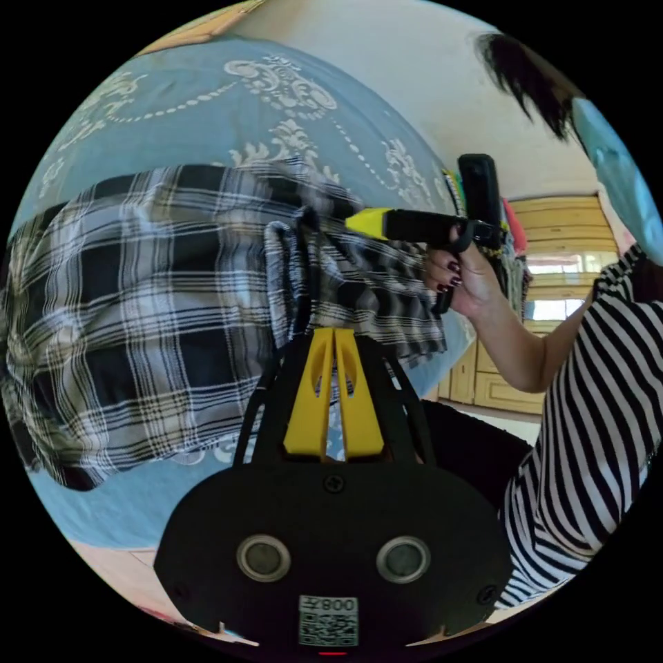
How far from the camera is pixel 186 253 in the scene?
8.2cm

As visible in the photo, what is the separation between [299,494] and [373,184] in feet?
0.98

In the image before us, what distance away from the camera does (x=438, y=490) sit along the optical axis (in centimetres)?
4.2

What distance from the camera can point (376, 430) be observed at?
68mm

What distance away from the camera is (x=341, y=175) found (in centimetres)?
16.8

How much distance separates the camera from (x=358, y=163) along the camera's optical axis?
186 millimetres

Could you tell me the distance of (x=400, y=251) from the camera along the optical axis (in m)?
0.22

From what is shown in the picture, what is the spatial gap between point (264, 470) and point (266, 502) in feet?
0.03

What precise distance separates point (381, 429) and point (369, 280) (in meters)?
0.14

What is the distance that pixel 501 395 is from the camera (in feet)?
4.27

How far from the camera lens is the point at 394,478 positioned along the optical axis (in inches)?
1.86

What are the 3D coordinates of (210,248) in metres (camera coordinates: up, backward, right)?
(0.052, -0.092, -0.070)

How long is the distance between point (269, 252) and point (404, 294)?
0.16 meters

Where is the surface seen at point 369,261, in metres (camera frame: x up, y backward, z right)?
(0.076, -0.182, 0.037)

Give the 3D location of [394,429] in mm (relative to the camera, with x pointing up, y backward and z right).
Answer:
(-35, -67, 23)

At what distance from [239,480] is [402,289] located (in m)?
0.23

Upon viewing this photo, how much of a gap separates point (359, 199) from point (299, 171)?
0.08 metres

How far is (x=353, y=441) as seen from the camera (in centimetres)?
6.5
